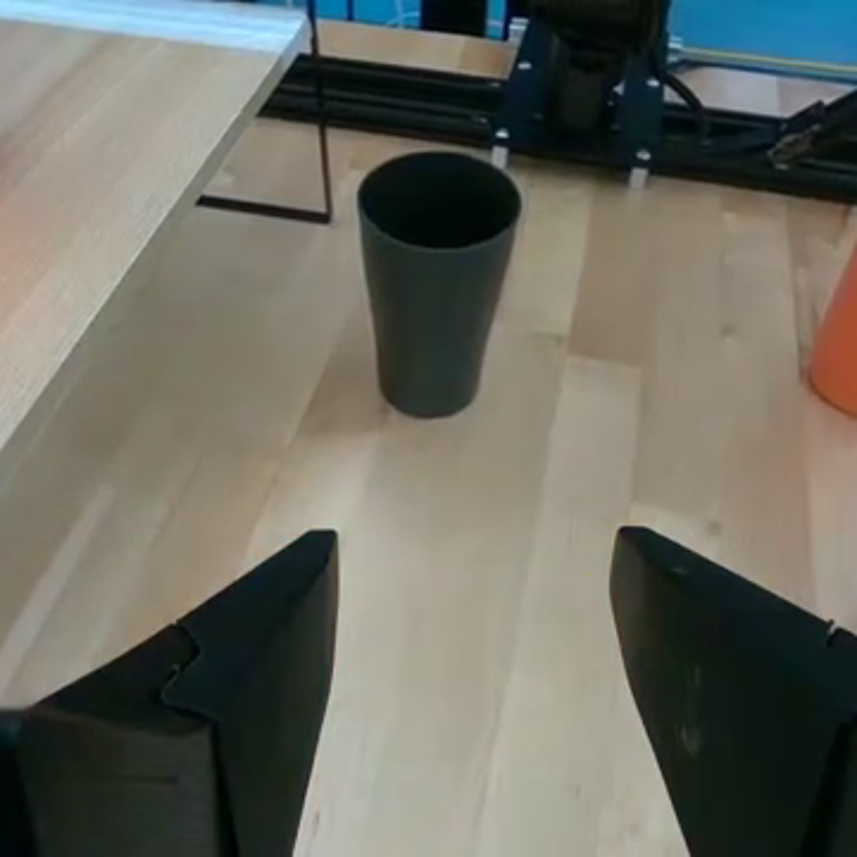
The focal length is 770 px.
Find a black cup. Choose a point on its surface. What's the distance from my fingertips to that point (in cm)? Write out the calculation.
Where the fingertips would meet: at (473, 571), depth ≈ 11.0 cm
Black cup: at (439, 203), depth ≈ 39.8 cm
Forward = object depth − fingertip depth = 39.8 − 11.0 = 28.8 cm
Right of the fingertips ≈ 0.9 cm
Down from the fingertips ≈ -13.9 cm
Distance = √(forward² + right² + down²) = √(28.8² + 0.9² + (-13.9)²) = 32.0 cm
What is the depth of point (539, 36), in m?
0.671
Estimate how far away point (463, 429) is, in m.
0.451
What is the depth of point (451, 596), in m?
0.387
